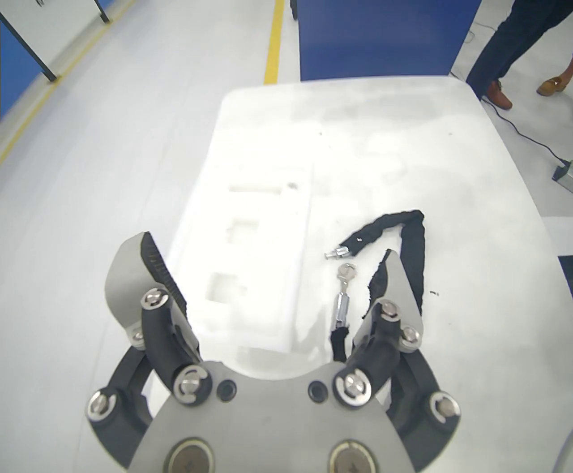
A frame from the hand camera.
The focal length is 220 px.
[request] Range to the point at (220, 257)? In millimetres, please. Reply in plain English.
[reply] From the lens, the point at (220, 257) is about 321 millimeters away.
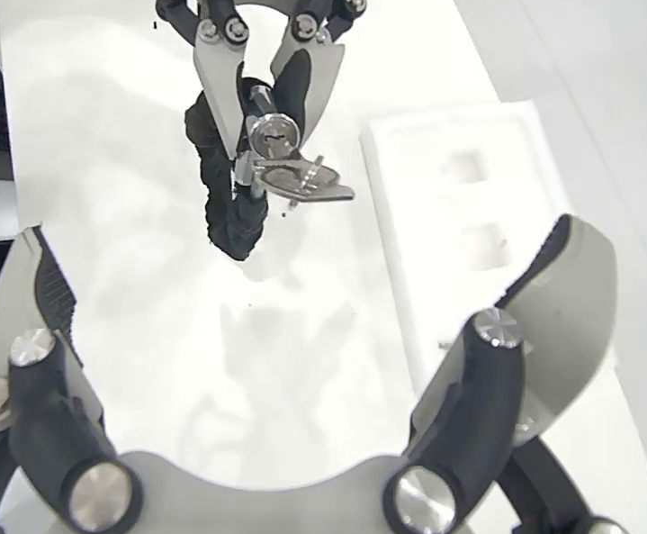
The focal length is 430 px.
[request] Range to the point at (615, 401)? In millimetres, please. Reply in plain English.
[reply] From the lens, the point at (615, 401) is about 518 millimeters away.
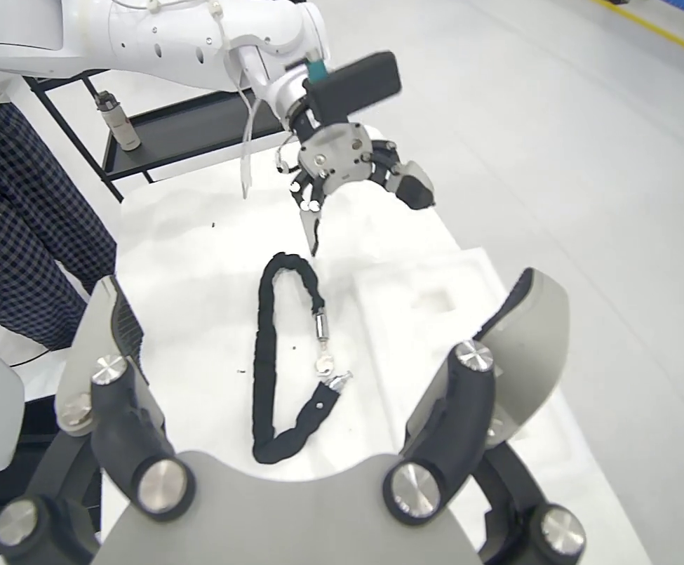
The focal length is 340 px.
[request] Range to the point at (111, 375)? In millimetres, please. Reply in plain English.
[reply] From the lens, the point at (111, 375) is about 77 millimeters away.
